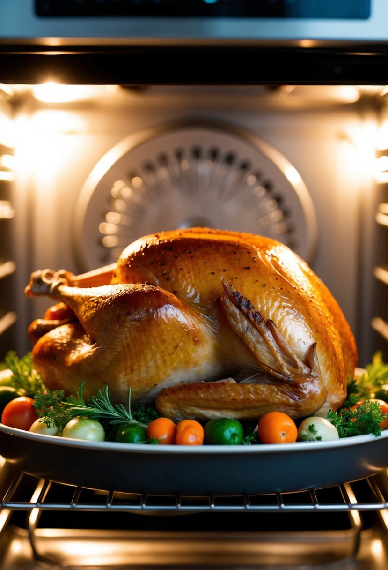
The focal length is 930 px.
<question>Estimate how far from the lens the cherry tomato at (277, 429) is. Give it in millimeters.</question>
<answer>925</answer>
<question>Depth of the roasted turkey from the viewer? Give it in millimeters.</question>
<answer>1002</answer>
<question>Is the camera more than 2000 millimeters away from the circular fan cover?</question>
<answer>no</answer>
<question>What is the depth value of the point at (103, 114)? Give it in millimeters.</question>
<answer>1232</answer>
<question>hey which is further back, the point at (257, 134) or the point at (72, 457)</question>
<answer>point at (257, 134)</answer>
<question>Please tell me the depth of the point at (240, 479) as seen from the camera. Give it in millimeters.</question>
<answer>893</answer>
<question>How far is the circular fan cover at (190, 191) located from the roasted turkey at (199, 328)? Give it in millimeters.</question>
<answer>286</answer>
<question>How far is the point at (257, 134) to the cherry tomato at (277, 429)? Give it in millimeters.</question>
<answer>461</answer>
